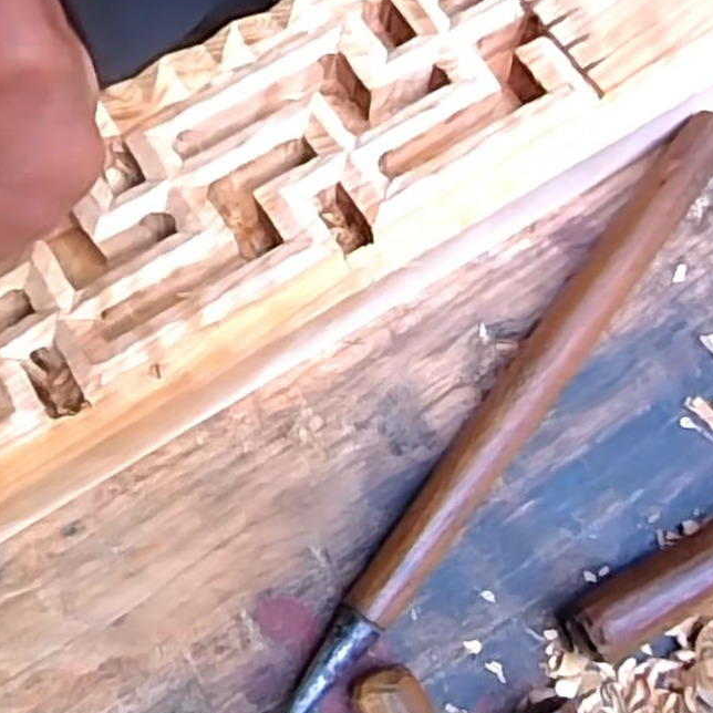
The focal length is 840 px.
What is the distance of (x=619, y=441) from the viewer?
228mm

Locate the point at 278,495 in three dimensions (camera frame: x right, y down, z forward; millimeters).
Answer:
(-21, 37, 221)

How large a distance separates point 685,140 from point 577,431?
0.292 feet

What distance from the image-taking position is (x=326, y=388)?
0.759 feet

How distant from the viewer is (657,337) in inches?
9.30

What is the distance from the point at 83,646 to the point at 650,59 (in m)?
0.21

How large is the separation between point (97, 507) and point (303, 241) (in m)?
0.09

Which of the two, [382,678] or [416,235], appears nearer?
[382,678]

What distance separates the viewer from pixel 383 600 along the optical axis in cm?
20.0

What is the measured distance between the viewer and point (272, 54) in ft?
0.77

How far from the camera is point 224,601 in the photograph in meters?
0.21

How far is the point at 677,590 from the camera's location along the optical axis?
196mm

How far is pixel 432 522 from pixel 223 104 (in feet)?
0.40

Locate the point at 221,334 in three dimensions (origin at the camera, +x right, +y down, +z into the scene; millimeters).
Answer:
(-33, -5, 210)

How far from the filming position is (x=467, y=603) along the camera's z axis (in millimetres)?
212

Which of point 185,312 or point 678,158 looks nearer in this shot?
point 185,312

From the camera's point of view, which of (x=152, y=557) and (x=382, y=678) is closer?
(x=382, y=678)

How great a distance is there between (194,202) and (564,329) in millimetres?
101

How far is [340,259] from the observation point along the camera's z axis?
0.707ft

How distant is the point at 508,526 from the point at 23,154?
14.2 cm

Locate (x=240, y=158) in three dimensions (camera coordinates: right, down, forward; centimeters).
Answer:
(-2.9, -5.0, 22.3)
